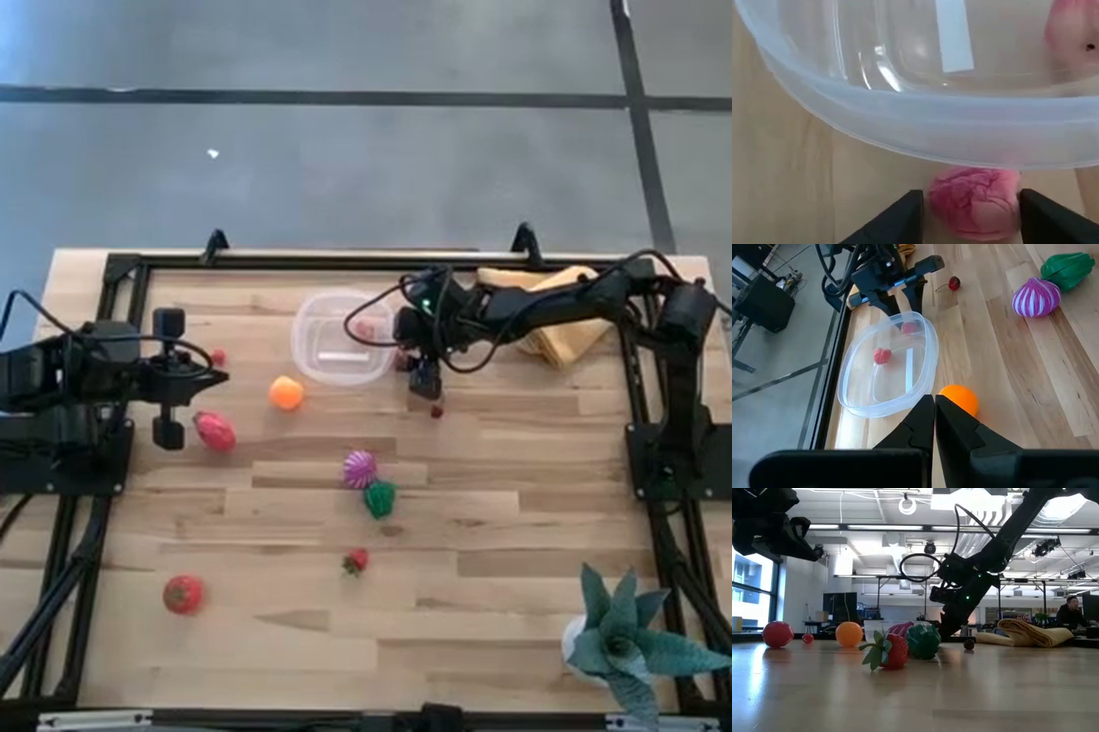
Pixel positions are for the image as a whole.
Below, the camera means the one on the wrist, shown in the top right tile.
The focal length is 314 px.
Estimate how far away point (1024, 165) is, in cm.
8.7
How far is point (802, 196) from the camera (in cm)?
11.7
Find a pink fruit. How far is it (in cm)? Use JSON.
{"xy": [975, 201], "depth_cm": 10.0}
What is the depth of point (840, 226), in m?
0.114
